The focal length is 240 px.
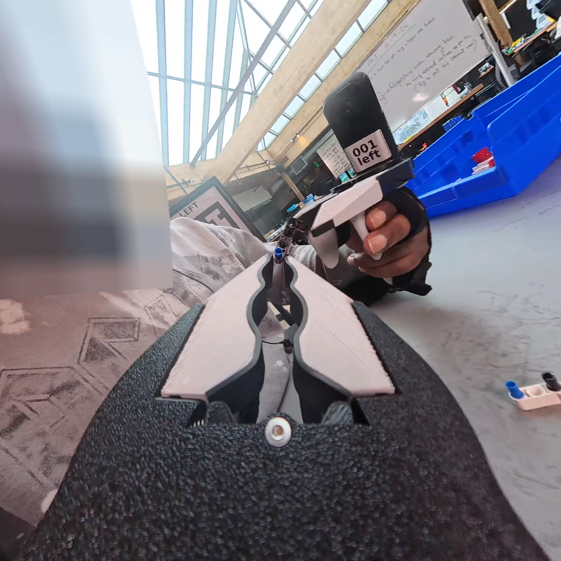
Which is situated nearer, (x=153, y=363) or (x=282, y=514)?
(x=282, y=514)

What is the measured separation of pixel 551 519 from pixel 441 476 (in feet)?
0.369

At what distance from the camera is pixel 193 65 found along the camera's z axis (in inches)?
192.23

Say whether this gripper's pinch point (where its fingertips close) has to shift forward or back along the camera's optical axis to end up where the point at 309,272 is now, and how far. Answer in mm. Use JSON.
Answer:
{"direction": "back", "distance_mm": 37}

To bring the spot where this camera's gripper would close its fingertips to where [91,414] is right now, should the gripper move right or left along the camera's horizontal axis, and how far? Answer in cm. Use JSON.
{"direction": "left", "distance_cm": 15.1}

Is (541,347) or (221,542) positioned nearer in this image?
(221,542)

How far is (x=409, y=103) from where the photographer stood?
6.389 feet

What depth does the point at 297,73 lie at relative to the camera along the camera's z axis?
15.275 ft

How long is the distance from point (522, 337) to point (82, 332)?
0.351m

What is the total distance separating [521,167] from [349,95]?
0.276 m

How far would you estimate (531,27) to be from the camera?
12.352 ft

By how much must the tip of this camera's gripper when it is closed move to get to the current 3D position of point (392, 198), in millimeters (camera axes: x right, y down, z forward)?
(94, -54, 45)

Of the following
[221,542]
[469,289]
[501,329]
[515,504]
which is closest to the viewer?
[221,542]

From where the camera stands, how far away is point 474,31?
1.620 meters

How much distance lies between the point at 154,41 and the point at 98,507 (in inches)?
242.30

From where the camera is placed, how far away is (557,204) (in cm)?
25.1

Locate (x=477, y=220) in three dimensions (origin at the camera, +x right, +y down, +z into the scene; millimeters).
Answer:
(281, -86, 336)

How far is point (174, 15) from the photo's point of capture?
13.046ft

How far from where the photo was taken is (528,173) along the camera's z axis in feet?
1.037

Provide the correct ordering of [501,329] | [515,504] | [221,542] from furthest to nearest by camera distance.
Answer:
[501,329] → [515,504] → [221,542]

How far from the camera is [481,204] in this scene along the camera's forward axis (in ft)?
1.195

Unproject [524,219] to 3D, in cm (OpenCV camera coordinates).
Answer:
(27.7, -6.9, 26.7)

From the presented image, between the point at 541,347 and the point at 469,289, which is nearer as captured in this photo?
the point at 541,347

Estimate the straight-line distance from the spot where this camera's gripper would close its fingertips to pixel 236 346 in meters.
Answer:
0.085

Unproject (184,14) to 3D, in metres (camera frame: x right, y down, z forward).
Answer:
(-1.669, -4.626, 4.093)

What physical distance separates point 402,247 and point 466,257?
4.77 inches

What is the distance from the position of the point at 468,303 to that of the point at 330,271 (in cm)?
18.0
